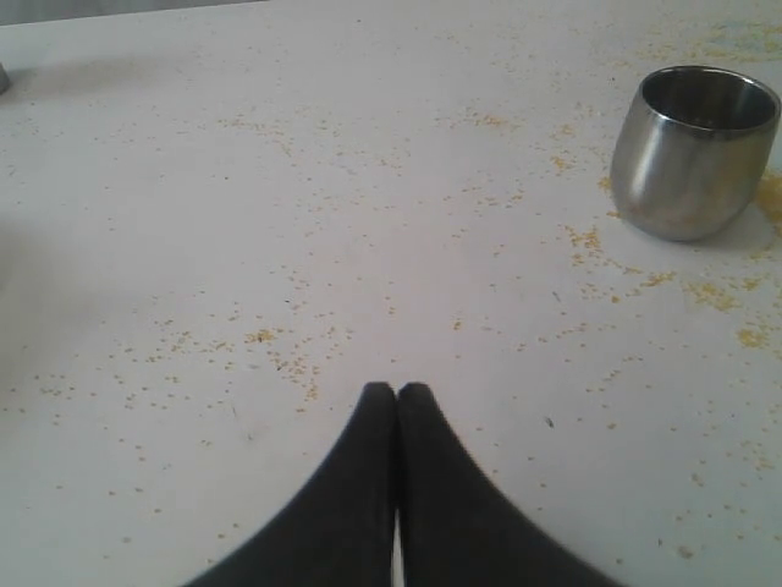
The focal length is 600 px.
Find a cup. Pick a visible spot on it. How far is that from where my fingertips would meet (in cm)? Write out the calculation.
Where the fingertips would meet: at (397, 427), depth ≈ 12.0 cm
Cup: at (695, 149), depth ≈ 29.5 cm
Forward = object depth − fingertip depth = 29.5 − 12.0 = 17.5 cm
Right of the fingertips ≈ 14.7 cm
Down from the fingertips ≈ -8.9 cm
Total distance = √(forward² + right² + down²) = √(17.5² + 14.7² + (-8.9)²) = 24.5 cm
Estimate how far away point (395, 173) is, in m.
0.408
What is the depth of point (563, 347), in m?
0.290
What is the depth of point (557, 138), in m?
0.426
